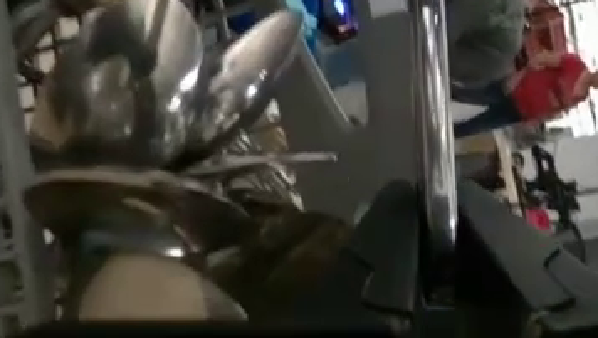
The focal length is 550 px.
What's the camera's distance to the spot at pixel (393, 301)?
6.2 centimetres.
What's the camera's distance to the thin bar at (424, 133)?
9.2 centimetres.
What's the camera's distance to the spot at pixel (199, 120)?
14.2 centimetres.
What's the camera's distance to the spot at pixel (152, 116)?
13.0 centimetres.
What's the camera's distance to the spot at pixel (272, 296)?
13.6 centimetres.
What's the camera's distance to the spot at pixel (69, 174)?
13.0 centimetres.
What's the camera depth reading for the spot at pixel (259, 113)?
16.1 centimetres.
